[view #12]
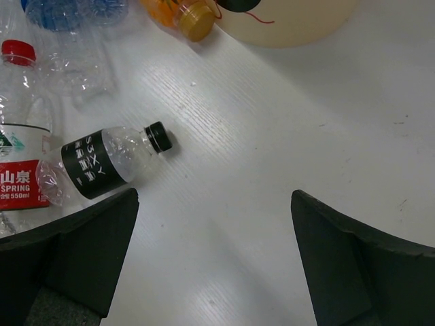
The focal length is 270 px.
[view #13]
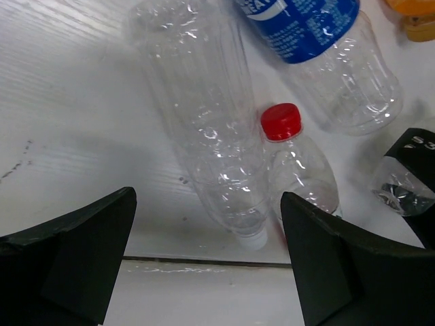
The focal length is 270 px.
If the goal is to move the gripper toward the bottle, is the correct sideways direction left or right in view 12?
left
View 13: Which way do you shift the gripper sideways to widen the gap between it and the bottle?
left
